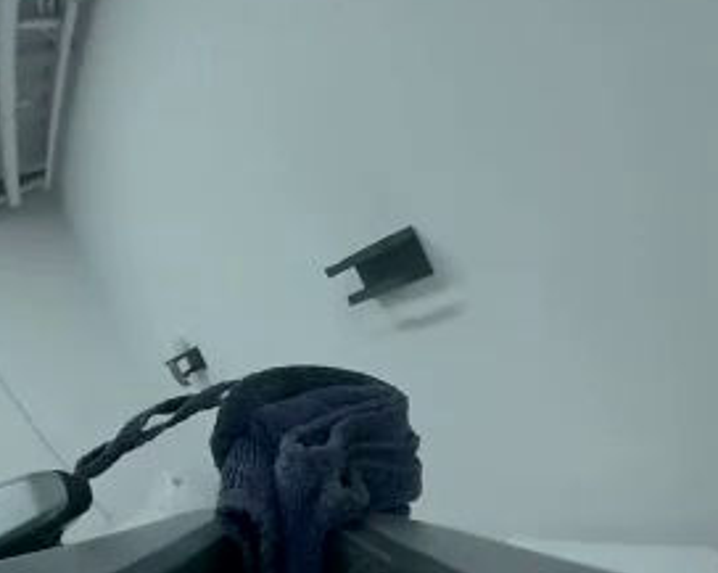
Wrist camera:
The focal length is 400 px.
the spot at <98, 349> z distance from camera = 222.5 cm.
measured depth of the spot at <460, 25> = 56.7 cm.
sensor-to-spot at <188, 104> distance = 104.1 cm.
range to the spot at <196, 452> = 196.3 cm.
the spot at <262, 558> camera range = 8.4 cm.
